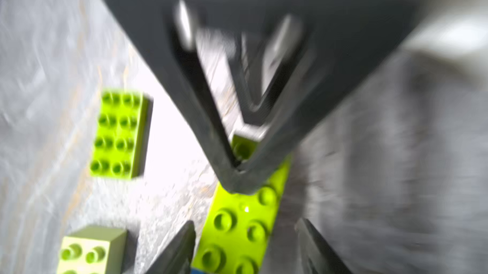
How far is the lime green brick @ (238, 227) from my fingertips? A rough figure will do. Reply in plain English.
The separation between the fingertips and the lime green brick @ (238, 227) measures 1 cm.
